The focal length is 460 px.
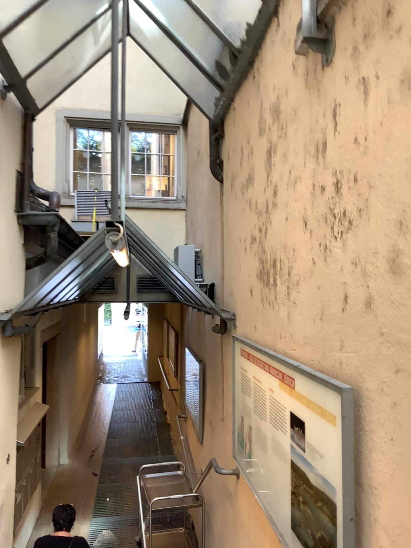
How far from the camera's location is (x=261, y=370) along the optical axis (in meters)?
2.56

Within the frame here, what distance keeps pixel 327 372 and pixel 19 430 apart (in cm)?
303

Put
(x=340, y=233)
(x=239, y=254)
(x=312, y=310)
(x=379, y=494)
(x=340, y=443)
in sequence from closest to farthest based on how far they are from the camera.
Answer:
(x=379, y=494) → (x=340, y=443) → (x=340, y=233) → (x=312, y=310) → (x=239, y=254)

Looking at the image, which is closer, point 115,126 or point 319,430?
point 115,126

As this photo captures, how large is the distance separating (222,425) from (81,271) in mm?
2014

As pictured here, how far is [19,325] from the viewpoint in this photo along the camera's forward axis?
382 cm

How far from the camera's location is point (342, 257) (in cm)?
169

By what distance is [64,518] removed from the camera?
3615 mm

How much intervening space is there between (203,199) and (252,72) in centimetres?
195

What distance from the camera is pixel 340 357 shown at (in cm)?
171

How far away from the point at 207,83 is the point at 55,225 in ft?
5.80

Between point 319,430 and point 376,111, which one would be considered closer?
point 376,111

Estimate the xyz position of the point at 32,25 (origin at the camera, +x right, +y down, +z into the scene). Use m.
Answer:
(-1.12, -1.58, 2.94)

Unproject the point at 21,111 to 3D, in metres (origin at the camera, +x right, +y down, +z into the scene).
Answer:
(-1.44, -1.26, 3.57)

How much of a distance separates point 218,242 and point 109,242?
2805 mm

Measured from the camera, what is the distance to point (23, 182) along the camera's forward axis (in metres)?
3.79

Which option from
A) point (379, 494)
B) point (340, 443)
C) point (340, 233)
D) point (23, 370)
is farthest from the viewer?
point (23, 370)

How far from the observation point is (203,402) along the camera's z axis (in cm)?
488

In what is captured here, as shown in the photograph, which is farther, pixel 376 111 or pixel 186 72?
pixel 186 72

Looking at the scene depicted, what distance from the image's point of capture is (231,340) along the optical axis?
3.41 meters

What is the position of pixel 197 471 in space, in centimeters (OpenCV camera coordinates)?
(-10, 204, 470)

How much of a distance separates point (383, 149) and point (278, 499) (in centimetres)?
173

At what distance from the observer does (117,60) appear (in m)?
1.68
